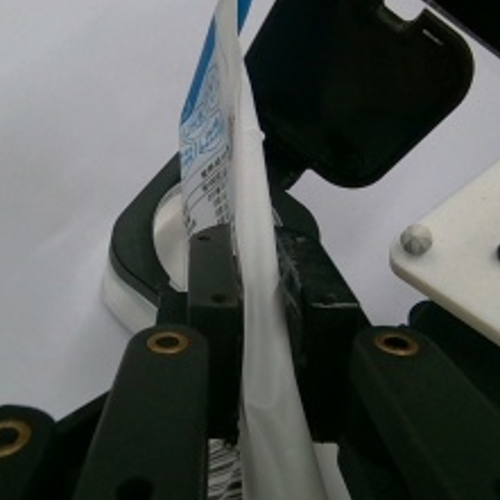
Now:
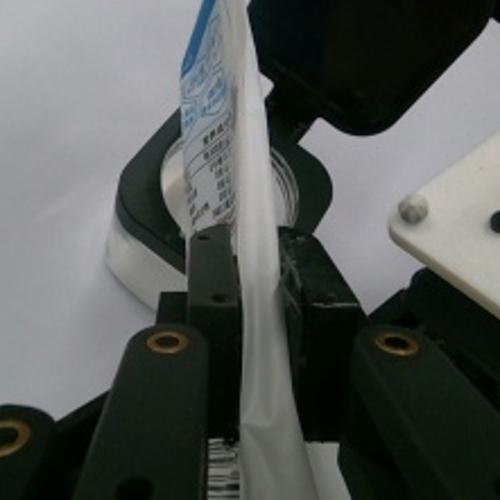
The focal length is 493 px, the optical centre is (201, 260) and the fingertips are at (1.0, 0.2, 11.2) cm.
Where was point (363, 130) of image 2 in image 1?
[353, 182]
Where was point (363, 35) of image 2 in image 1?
[350, 95]
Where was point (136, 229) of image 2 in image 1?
[128, 277]
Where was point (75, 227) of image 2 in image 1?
[73, 261]
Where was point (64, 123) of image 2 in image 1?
[68, 157]
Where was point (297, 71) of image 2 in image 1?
[289, 122]
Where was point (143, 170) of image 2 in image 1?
[136, 220]
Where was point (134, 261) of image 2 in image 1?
[127, 302]
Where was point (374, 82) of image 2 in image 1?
[362, 137]
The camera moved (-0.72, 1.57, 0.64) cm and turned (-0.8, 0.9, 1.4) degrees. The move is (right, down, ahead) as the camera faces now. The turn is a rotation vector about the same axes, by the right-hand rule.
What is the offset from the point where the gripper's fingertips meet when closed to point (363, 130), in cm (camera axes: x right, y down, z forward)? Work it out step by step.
Same point in image 1: (353, 182)
Lens distortion: small
Without the rotation = (353, 182) rotated by (0.8, -0.9, -1.4) degrees = (343, 172)
Disparity in y = 172 − 130 = 42 px
Pixels from centre = 172 − 260 = -88 px
Depth = (focal length × move down − pixels from centre × move ahead) ÷ disparity = (493 × 1.57 − (-88) × 0.64) ÷ 42 = (774.01 − (-56.32)) ÷ 42 = 830.33 ÷ 42 = 19.8 cm
Right of the camera = (x − centre x) × depth ÷ focal length = (363 − 201) × 19.8 ÷ 493 = 6.5 cm
Down from the camera = (y − centre y) × depth ÷ focal length = (130 − 260) × 19.8 ÷ 493 = -5.2 cm
Offset = (right, down, depth) − fingertips = (6.5, -5.2, 19.8) − (1.0, 0.2, 11.2) = (5.5, -5.4, 8.6) cm
Between the fingers? no
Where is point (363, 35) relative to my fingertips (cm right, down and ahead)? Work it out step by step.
Same point in image 1: (350, 95)
Lens distortion: small
Without the rotation = (350, 95) rotated by (0.8, -0.9, -1.4) degrees = (338, 85)
Disparity in y = 85 − 35 = 50 px
Pixels from centre = 85 − 260 = -175 px
Depth = (focal length × move down − pixels from centre × move ahead) ÷ disparity = (493 × 1.57 − (-175) × 0.64) ÷ 50 = (774.01 − (-112)) ÷ 50 = 886.01 ÷ 50 = 17.7 cm
Right of the camera = (x − centre x) × depth ÷ focal length = (363 − 201) × 17.7 ÷ 493 = 5.8 cm
Down from the camera = (y − centre y) × depth ÷ focal length = (35 − 260) × 17.7 ÷ 493 = -8.1 cm
Offset = (right, down, depth) − fingertips = (5.8, -8.1, 17.7) − (1.0, 0.2, 11.2) = (4.8, -8.3, 6.5) cm
Between the fingers? no
